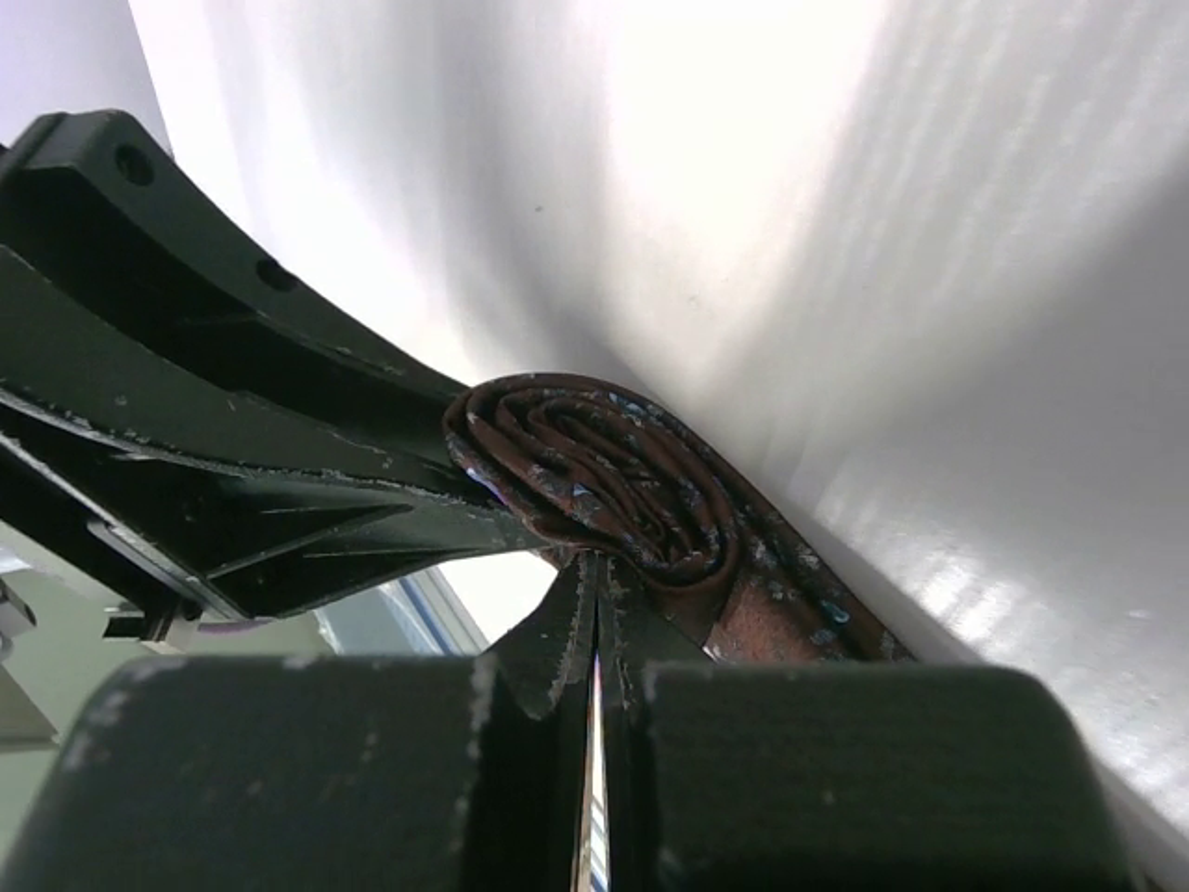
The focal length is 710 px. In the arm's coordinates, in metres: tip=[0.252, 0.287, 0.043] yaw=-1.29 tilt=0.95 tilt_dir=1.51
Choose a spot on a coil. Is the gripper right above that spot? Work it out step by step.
Coil: pixel (604, 474)
Spot straight below the gripper: (718, 486)
Gap right in the image ≈ -0.004 m
Gap up in the image ≈ 0.015 m
Image right, in the arm's axes = (cos(yaw), sin(yaw)) = (cos(-1.29), sin(-1.29)) = (0.277, -0.961)
Image up, in the arm's axes = (-sin(yaw), cos(yaw)) = (0.961, 0.277)
Move = gap right × image right + gap up × image up = -0.004 × (0.277, -0.961) + 0.015 × (0.961, 0.277) = (0.013, 0.008) m
Target = tip + move = (0.252, 0.287) + (0.013, 0.008) = (0.265, 0.295) m
Length of the move = √(0.013² + 0.008²) = 0.015 m
Lined up (within 0.02 m)? 0.015 < 0.02, so yes
